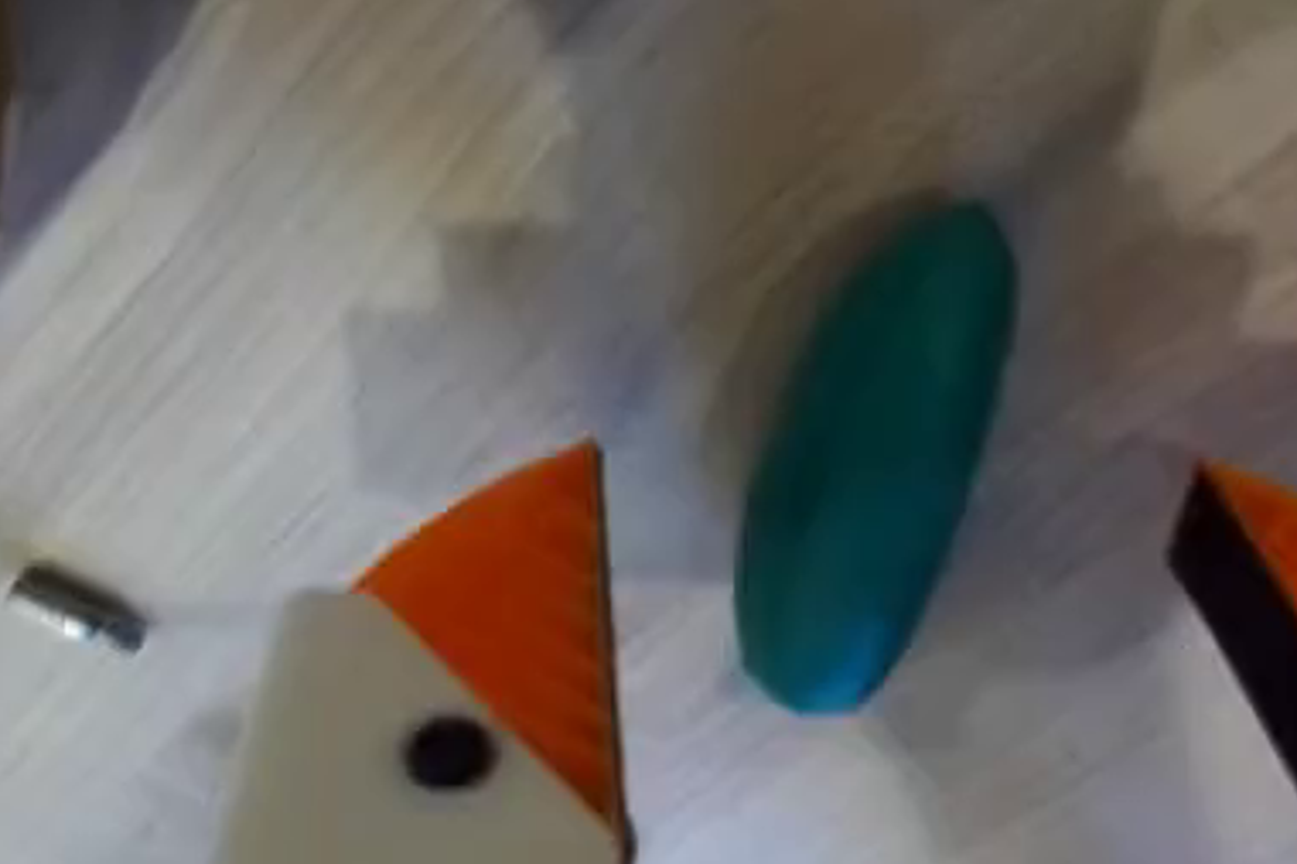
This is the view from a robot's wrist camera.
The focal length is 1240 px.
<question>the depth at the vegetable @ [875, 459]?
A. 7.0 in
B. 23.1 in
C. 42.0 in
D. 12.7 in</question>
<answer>A</answer>
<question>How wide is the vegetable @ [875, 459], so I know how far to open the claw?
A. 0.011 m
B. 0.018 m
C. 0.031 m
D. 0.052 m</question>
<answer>C</answer>
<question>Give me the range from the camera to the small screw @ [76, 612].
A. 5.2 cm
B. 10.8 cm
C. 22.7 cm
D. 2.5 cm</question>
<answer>C</answer>
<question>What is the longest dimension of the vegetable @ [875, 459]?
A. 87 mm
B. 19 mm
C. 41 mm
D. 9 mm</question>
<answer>A</answer>
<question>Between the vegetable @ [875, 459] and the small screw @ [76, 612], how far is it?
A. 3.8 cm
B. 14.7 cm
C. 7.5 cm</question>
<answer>B</answer>
